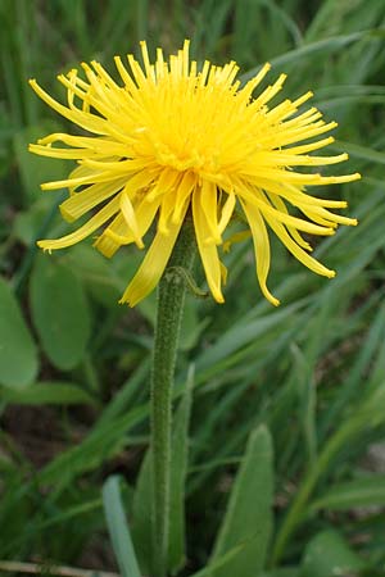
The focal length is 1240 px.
Which is farther away in this picture, the narrow strap-shaped petal at (207, 249) or the green leaf at (179, 480)? -> The green leaf
What's the range from the camera to point (254, 482)? -> Roughly 273 millimeters
Compare point (145, 137) with point (289, 401): which one is closer to the camera? -> Point (145, 137)
